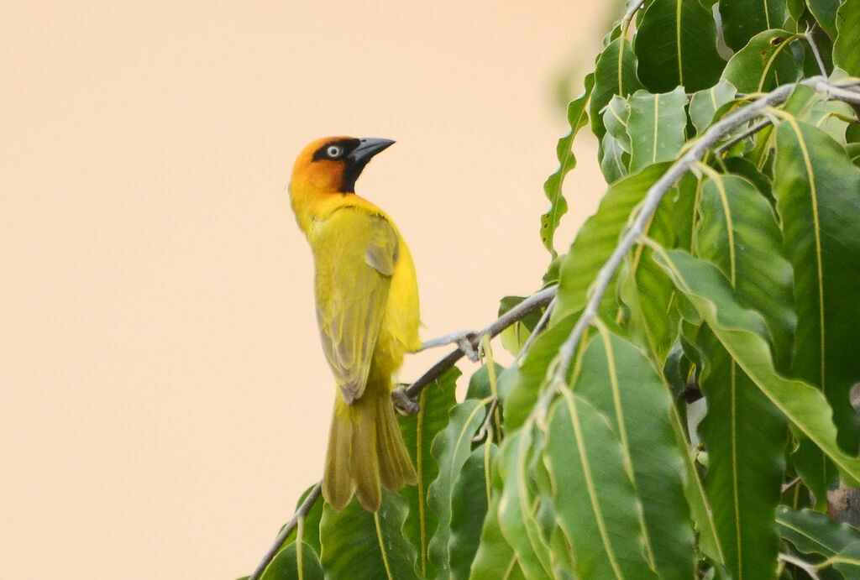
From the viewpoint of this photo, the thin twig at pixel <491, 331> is 44.5 centimeters away.
